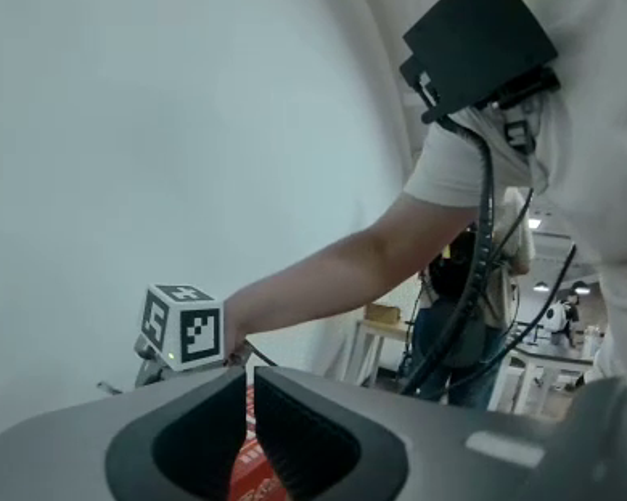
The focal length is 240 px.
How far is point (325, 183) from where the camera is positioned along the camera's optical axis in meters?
0.885

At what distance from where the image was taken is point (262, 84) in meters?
0.555

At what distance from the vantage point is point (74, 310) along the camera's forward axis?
22.3 centimetres

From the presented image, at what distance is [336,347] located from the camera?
1.140 meters

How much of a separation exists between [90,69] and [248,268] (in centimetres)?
48.5

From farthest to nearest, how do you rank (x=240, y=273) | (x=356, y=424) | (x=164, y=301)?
(x=240, y=273)
(x=164, y=301)
(x=356, y=424)

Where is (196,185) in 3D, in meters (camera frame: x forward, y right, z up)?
(0.406, -0.212, 0.124)

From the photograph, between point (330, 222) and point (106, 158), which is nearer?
point (106, 158)

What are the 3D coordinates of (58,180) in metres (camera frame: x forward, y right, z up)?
(0.199, -0.319, 0.095)

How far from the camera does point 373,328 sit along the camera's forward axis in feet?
4.653

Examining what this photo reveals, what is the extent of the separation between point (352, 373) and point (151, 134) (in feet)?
4.974

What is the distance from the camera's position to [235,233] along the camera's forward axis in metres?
0.499

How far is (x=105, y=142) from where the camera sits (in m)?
0.252

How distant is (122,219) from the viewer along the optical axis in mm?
286

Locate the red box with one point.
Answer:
(258, 492)

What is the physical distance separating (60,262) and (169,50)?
420mm

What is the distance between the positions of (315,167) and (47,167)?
0.739 metres

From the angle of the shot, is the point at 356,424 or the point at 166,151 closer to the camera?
the point at 356,424
